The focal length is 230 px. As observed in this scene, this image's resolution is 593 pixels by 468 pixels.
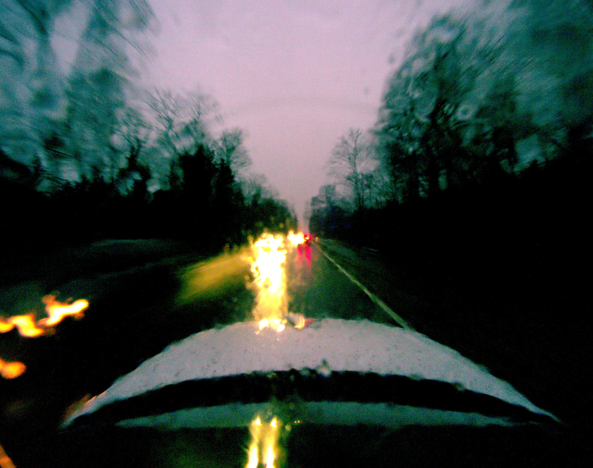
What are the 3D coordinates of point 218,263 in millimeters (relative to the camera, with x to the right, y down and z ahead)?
(-4577, 1745, 13350)

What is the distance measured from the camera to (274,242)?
25242 mm

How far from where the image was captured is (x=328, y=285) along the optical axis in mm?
6483

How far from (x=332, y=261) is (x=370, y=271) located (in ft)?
11.6

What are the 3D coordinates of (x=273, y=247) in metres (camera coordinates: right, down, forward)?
(-2.55, 1.47, 25.01)

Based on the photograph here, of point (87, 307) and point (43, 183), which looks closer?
point (87, 307)

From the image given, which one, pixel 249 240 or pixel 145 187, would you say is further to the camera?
pixel 249 240

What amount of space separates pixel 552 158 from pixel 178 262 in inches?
604

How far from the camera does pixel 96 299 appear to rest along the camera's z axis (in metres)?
3.55

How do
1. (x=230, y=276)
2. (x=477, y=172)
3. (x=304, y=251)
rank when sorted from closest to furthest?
1. (x=230, y=276)
2. (x=477, y=172)
3. (x=304, y=251)

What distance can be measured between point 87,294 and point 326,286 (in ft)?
16.5

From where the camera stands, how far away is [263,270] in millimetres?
9445

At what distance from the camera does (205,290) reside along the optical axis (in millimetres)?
6542

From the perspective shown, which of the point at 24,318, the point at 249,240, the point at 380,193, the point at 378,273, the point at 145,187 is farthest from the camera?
the point at 249,240

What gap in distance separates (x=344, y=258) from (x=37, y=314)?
13554 mm

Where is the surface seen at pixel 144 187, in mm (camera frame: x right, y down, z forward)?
(-21864, -6640, 32849)

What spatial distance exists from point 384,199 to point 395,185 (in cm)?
383

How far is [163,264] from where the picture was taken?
4.64 meters

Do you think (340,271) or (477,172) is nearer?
(340,271)

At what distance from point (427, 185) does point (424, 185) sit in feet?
3.64

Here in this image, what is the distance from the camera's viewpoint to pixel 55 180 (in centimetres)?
1533

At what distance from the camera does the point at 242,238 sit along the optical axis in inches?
1503

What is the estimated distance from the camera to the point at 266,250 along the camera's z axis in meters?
24.9
